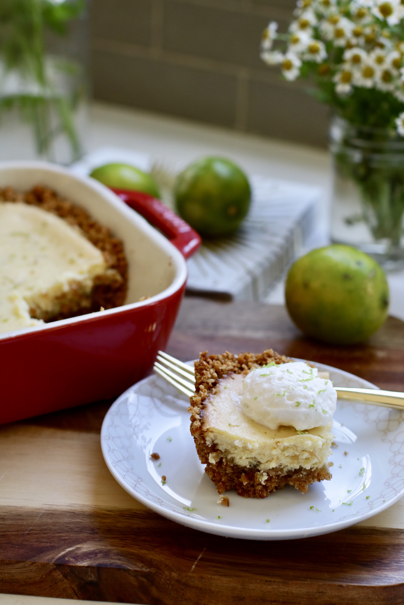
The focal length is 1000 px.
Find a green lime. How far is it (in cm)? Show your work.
Location: (337, 294)
Opposite edges: (288, 276), (387, 313)
Size in the image = √((387 - 288)² + (313 - 276)²) = 106 px
Physical size ≈ 6.0 cm
Depth = focal length × physical size / size in the image = 1000 × 6.0 / 106 = 56.6 cm
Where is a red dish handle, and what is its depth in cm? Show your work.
Location: (163, 220)
Opposite edges: (111, 187), (198, 247)
Size in the image = √((198 - 111)² + (247 - 187)²) = 106 px
Physical size ≈ 6.3 cm
Depth = focal length × physical size / size in the image = 1000 × 6.3 / 106 = 59.4 cm
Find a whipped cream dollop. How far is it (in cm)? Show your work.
Location: (289, 396)
Opposite edges: (244, 391), (336, 401)
Size in the image = √((336 - 244)² + (401 - 391)²) = 93 px
Physical size ≈ 4.1 cm
Depth = focal length × physical size / size in the image = 1000 × 4.1 / 93 = 44.1 cm
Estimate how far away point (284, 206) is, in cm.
78.9
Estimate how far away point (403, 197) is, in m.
0.67
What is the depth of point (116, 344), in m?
0.49
